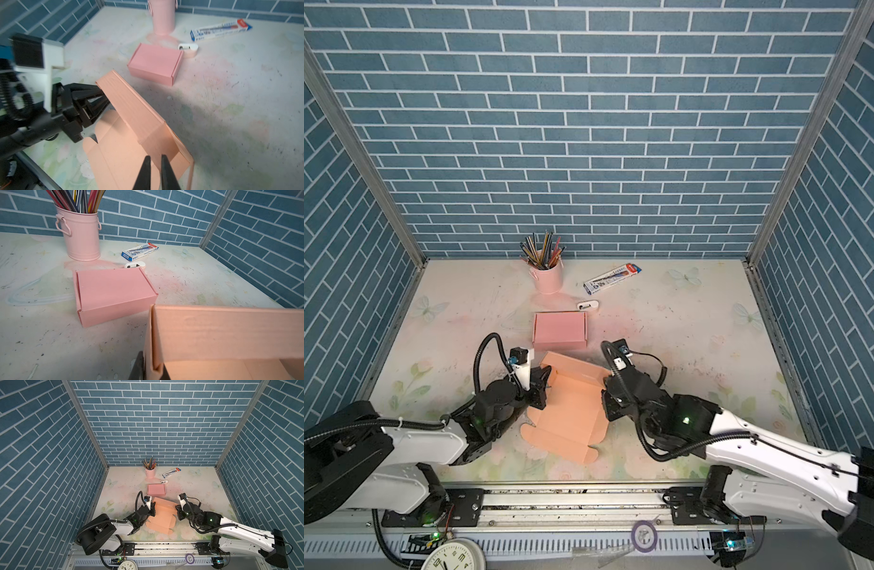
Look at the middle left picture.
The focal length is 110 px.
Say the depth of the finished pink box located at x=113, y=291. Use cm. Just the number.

20.9

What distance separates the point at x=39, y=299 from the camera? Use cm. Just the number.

21.0

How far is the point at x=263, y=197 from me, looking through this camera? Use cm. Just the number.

49.7

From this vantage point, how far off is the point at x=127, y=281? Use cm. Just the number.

24.0

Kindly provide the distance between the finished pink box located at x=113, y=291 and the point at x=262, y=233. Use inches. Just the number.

29.2

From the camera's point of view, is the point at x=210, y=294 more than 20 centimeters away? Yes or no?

Yes.

